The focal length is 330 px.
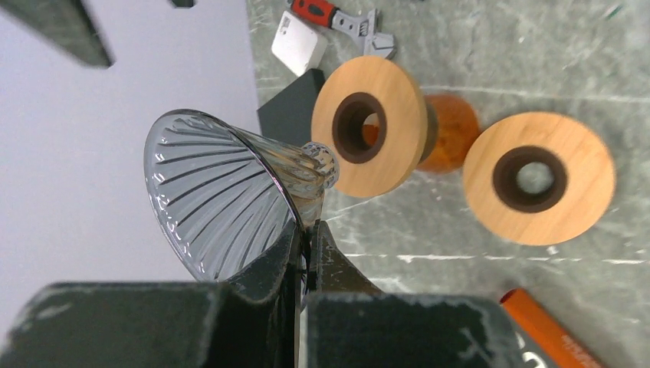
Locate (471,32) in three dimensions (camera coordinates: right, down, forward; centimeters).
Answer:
(15.6, -16.3, 34.9)

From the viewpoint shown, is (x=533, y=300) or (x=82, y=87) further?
(x=82, y=87)

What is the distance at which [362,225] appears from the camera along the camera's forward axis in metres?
0.48

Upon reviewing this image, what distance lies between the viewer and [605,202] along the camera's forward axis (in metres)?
0.26

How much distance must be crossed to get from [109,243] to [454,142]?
0.47 m

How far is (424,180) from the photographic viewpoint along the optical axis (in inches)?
15.78

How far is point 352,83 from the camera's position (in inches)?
11.36

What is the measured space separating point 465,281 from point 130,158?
1.600 feet

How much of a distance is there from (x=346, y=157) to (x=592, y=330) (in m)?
0.27

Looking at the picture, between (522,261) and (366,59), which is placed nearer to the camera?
(366,59)

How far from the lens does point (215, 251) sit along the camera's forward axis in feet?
0.60

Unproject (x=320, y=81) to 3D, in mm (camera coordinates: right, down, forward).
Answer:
(-6, -158, 501)

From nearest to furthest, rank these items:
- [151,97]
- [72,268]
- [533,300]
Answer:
[533,300]
[72,268]
[151,97]

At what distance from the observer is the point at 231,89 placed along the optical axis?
0.62 metres

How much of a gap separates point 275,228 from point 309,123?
1.166 ft

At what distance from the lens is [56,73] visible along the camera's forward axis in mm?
443

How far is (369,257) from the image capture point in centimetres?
47.2
